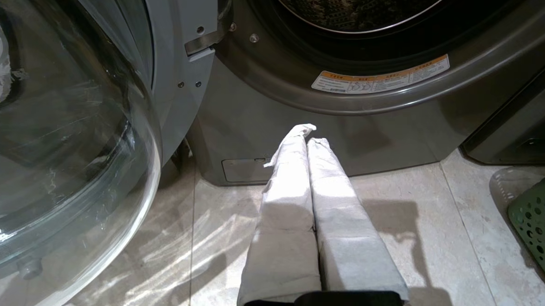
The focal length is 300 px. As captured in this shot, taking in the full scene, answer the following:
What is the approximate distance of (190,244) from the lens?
2.256 feet

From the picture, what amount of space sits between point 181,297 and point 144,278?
93 millimetres

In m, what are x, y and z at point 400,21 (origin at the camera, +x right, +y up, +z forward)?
(0.226, 0.232, 0.532)

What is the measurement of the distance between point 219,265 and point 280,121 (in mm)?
357

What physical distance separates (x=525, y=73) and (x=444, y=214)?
366mm

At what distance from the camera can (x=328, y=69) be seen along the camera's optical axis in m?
0.492

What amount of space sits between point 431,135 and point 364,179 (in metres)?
0.198

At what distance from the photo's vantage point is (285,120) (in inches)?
21.22

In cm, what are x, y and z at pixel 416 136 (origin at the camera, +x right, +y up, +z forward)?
(31.1, 3.6, 64.8)

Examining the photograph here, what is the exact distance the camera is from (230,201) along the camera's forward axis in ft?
2.442

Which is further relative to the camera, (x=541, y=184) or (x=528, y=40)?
(x=541, y=184)

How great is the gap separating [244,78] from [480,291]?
0.684 meters

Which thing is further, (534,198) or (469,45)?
(534,198)

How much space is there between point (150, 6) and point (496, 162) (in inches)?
35.16

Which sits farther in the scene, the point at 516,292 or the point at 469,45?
the point at 516,292

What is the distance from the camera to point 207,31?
0.304 metres

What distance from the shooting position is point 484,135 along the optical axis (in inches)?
29.10

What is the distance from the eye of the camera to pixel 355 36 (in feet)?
1.726

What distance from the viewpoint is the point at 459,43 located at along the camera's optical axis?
0.483m

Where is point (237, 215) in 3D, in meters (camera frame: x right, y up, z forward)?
(-0.083, -0.149, 0.728)

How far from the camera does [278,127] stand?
554mm
